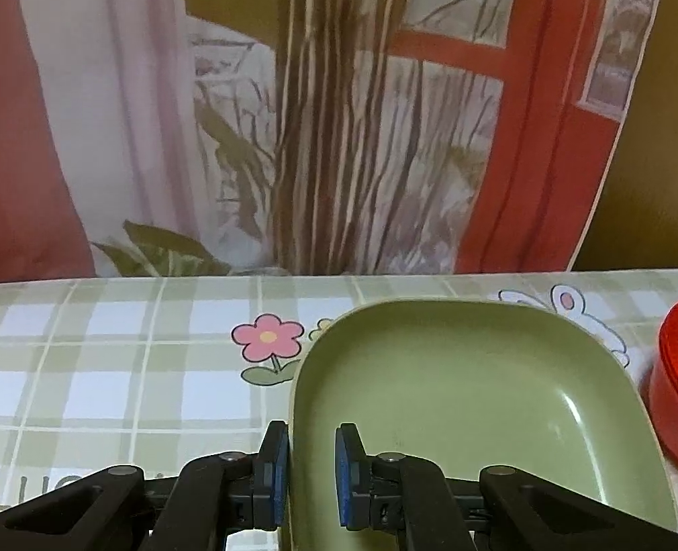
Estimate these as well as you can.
the table at pixel (50, 372)-the green square plate at pixel (473, 419) closer to camera = The green square plate.
spatial distance the printed backdrop at pixel (252, 63) to the green square plate at pixel (473, 419) = 21 cm.
the point at (500, 190) camera depth = 33 cm.
farther object (the point at (214, 281) | the printed backdrop at pixel (252, 63)) = The point at (214, 281).
foreground pick, the point at (38, 47) vs the point at (159, 118) = The point at (38, 47).
closest to lens, the point at (591, 160) or the point at (445, 381) = The point at (445, 381).
the point at (393, 417) depth estimate = 19 cm.
